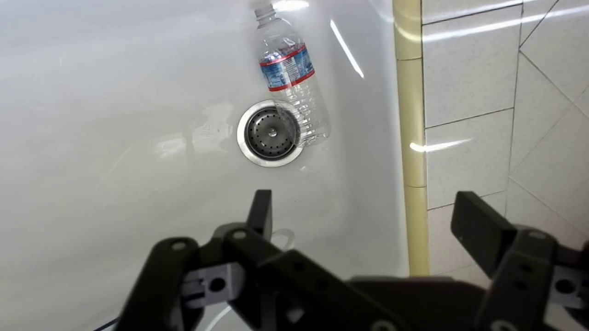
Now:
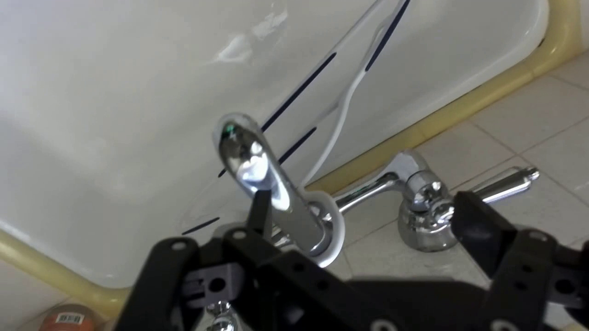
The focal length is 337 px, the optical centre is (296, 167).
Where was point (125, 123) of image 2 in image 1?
[12, 245]
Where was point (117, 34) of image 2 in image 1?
[37, 172]
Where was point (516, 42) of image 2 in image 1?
hidden
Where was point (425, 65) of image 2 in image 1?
hidden
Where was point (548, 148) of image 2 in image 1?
out of view
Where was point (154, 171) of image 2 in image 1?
[24, 295]
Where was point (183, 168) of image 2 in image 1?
[57, 299]
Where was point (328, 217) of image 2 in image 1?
out of view
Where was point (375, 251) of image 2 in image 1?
out of view
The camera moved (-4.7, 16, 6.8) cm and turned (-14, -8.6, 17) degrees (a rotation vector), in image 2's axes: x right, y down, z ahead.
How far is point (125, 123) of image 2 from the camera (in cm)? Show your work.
In image 1: (12, 245)
Lens distortion: small
With the camera's turn undone = (12, 245) rotated by (14, 8.6, -17) degrees = (117, 220)
Parallax in y = 220 - 123 = 97 px
Pixels from centre = 220 - 167 = 53 px
Depth = (focal length * move down - pixels from centre * move ahead) / parallax = (337 * 16 - 53 * 6.8) / 97 = (5392 - 360.4) / 97 = 5031.6 / 97 = 51.9 cm
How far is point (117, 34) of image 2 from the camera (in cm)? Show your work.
In image 1: (37, 172)
Lens distortion: small
With the camera's turn undone = (37, 172) rotated by (14, 8.6, -17) degrees = (109, 155)
Parallax in y = 155 - 34 = 121 px
Pixels from centre = 155 - 167 = -12 px
Depth = (focal length * move down - pixels from centre * move ahead) / parallax = (337 * 16 - (-12) * 6.8) / 121 = (5392 - (-81.6)) / 121 = 5473.6 / 121 = 45.2 cm
